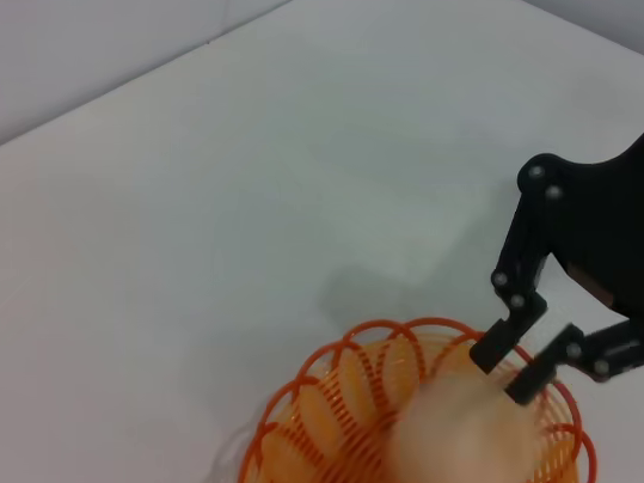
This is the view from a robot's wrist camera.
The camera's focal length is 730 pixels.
Prompt: What's the distance from my viewpoint to the spot at pixel (590,75)?
[a] 58 in [b] 28 in [c] 123 in [d] 13 in
Response: b

Prompt: From where this photo was taken, how far away is the spot at pixel (393,184)?
[a] 20 in [b] 43 in [c] 201 in [d] 93 in
Response: a

Prompt: checking depth order, the spot at pixel (638,91) or the spot at pixel (276,300) nearer the camera?
[a] the spot at pixel (638,91) [b] the spot at pixel (276,300)
Response: b

Prompt: What depth does the camera see the spot at pixel (559,420) at?
[a] 13 in [b] 7 in
Response: a

Prompt: Distance of the spot at pixel (202,315) from the lens?
[a] 10 in [b] 7 in [c] 15 in
Response: c

